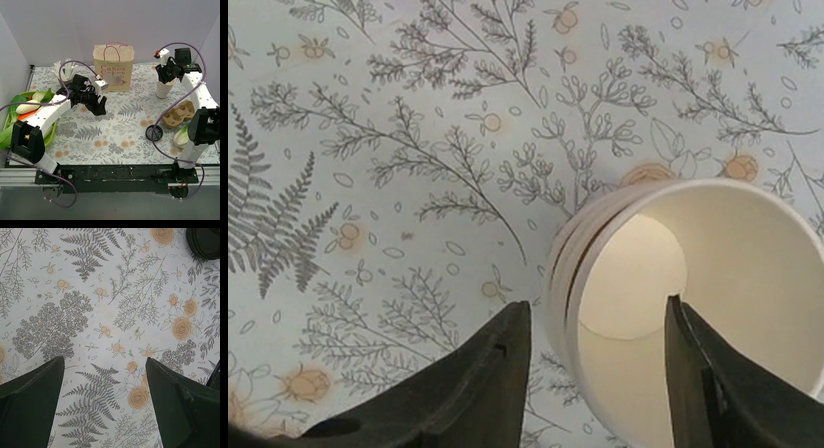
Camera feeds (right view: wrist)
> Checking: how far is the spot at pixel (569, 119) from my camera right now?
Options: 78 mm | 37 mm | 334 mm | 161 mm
334 mm
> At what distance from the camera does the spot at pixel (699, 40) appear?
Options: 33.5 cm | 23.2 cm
33.5 cm
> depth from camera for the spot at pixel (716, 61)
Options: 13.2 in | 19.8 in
13.2 in
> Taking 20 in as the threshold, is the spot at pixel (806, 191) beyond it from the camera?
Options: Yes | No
No
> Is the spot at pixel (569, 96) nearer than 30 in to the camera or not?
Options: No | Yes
Yes
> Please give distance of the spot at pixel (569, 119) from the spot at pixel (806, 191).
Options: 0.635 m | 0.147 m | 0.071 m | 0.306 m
0.147 m
